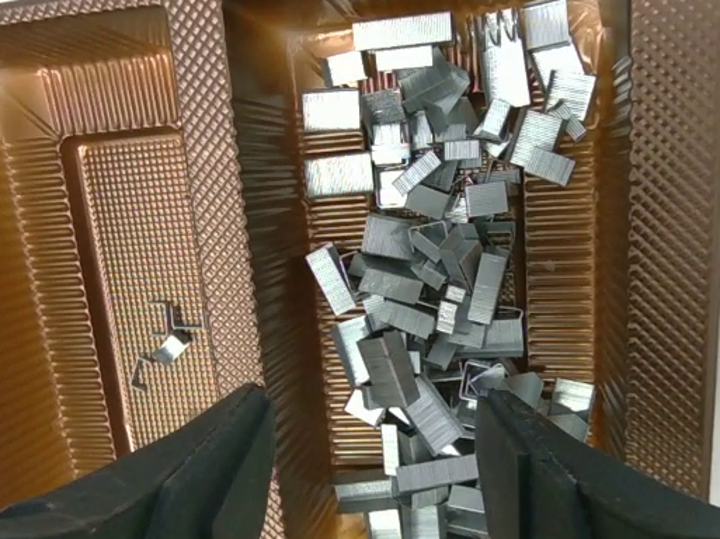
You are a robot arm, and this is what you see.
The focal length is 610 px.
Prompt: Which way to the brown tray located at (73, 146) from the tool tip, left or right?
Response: left

